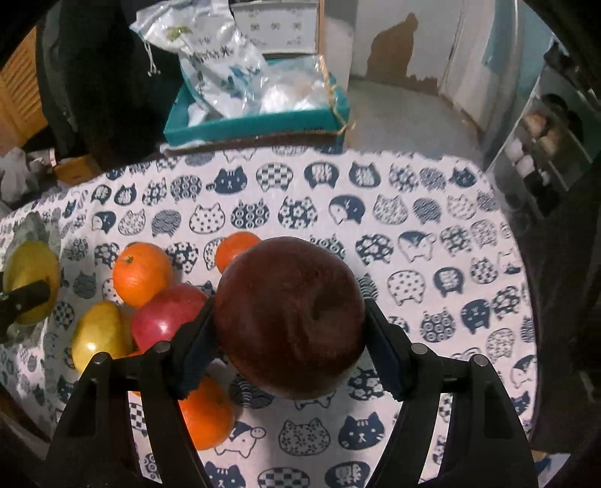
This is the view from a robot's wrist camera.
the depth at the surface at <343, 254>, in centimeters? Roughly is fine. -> 23 cm
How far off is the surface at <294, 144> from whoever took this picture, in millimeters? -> 414 mm
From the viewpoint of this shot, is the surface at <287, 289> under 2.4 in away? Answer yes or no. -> no
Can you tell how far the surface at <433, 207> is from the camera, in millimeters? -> 239 mm
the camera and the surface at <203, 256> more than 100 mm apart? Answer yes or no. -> yes
